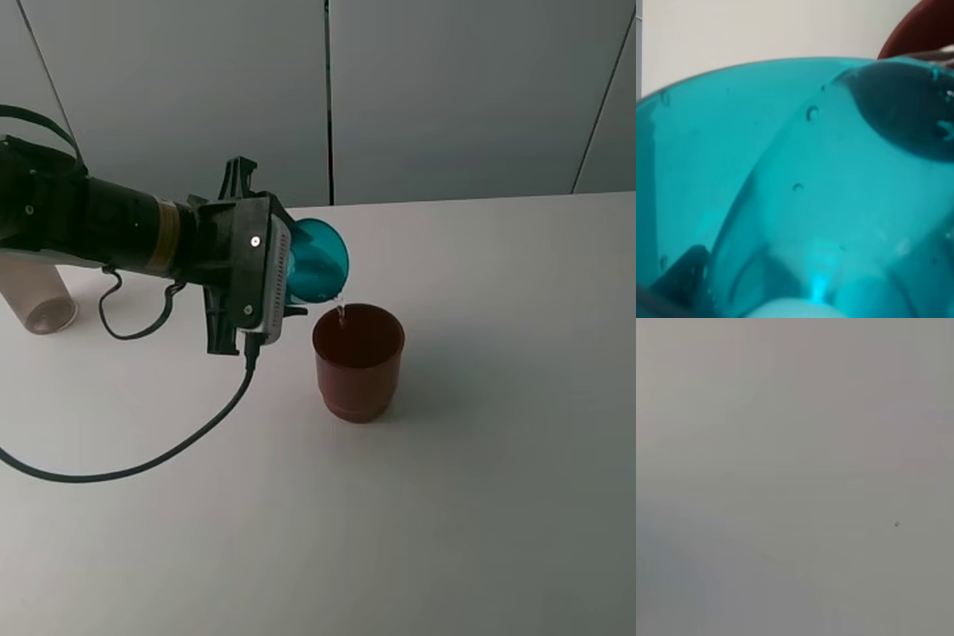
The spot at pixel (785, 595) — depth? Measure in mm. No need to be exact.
382 millimetres
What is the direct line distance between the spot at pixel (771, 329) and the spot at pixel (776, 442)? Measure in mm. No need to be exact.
172 millimetres
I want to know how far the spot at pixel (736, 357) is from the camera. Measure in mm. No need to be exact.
561 millimetres
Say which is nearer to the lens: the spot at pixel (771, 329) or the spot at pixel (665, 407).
the spot at pixel (665, 407)
